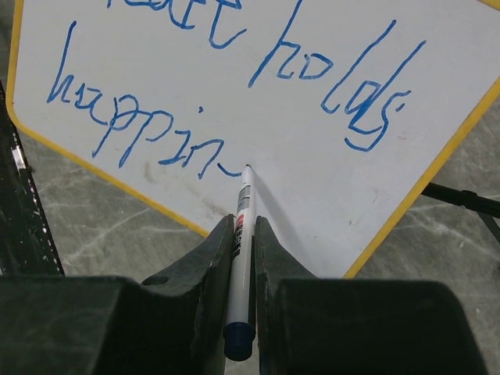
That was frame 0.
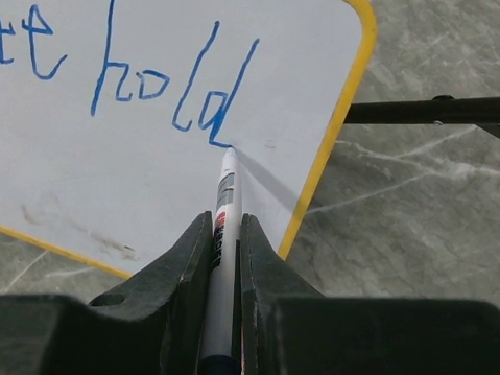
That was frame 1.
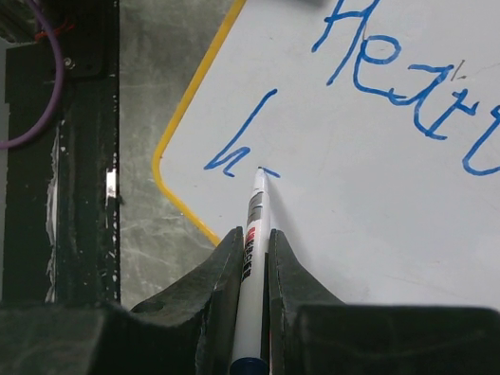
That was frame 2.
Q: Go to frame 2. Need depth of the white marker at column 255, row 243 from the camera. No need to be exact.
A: 14 centimeters
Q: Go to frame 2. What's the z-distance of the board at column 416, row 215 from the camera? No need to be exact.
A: 18 centimeters
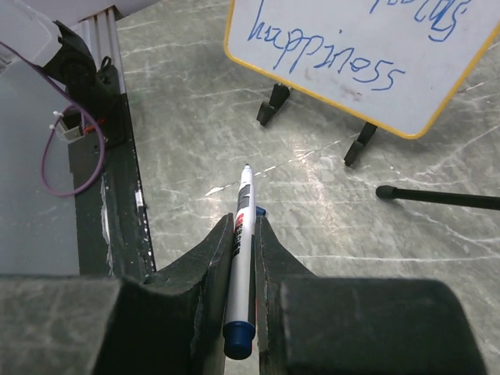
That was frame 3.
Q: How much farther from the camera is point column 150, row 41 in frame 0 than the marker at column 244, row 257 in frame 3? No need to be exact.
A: 8 centimeters
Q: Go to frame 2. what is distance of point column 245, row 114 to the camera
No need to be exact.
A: 21 centimeters
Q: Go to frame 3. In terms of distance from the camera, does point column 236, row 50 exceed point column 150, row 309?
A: yes
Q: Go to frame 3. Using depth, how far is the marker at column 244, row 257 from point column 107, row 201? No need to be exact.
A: 45 centimeters
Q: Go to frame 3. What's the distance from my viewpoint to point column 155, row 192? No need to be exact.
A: 49 centimeters
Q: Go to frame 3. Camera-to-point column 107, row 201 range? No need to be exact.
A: 50 centimeters
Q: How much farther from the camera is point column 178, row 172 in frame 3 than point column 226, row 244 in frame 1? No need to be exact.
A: 37 centimeters
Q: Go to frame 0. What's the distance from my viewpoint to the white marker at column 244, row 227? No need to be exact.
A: 14 centimeters
